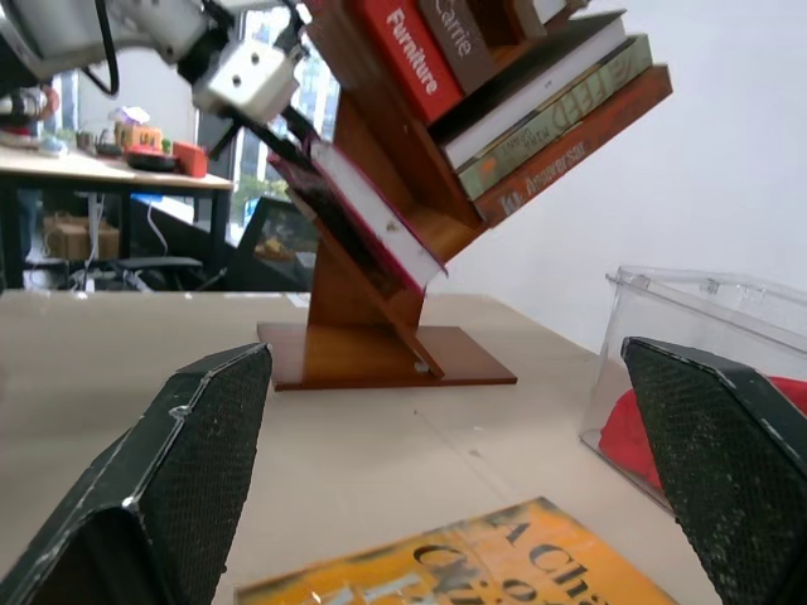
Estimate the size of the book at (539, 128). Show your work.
Actual size ≈ 24.3 cm
Endpoints: (463, 186), (649, 45)
Size in pixels = √((649 − 463)² + (186 − 45)²) = 233 px
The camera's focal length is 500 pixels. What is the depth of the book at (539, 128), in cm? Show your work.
Depth = focal length × actual size ÷ size in pixels = 500 × 24.3 ÷ 233 = 52.1 cm
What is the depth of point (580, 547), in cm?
32.1
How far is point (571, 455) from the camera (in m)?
0.469
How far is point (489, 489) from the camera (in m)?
0.402
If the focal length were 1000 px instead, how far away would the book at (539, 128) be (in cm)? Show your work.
Depth = focal length × actual size ÷ size in pixels = 1000 × 24.3 ÷ 233 = 104.3 cm
